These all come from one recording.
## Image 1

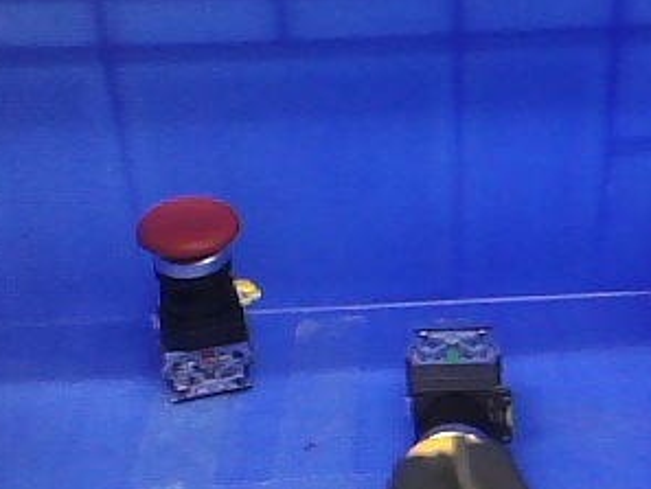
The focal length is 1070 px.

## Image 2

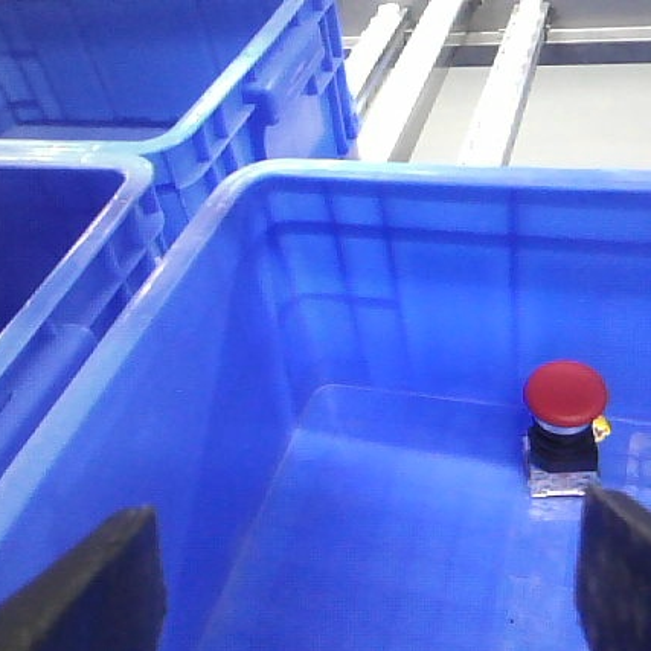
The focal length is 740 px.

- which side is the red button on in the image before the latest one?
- Left
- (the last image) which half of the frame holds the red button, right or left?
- Right
